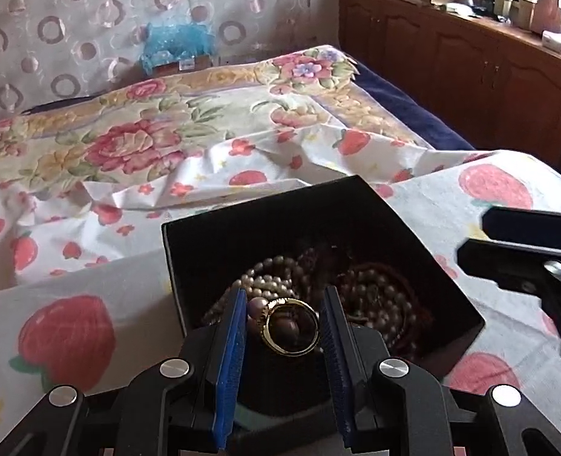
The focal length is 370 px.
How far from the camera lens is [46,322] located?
8.54 inches

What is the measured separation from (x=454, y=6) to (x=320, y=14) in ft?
2.809

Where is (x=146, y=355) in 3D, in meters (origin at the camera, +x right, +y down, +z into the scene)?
(-0.080, 0.077, 0.205)

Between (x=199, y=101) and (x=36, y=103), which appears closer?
(x=199, y=101)

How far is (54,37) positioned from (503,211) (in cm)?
199.2

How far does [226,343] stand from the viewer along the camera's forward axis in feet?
0.307

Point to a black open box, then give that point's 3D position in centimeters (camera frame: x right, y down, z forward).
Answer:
[436, 270], at (8.0, 2.3, 17.9)

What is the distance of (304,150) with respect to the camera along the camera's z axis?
797mm

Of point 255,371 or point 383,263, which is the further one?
point 383,263

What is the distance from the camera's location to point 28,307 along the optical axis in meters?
0.224

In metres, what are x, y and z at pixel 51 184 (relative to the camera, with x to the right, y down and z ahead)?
(-0.573, -0.101, 0.802)

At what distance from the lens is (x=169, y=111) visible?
41.73 inches

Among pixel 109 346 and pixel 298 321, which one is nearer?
pixel 298 321

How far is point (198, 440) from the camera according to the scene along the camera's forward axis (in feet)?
0.224

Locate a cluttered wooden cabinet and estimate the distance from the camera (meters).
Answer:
[498, 59], 1.135 meters

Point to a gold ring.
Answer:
[293, 327]

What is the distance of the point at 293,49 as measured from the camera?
1955 mm

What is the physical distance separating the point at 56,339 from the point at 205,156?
685mm

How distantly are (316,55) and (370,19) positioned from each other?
2.516ft

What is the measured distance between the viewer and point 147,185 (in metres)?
0.769
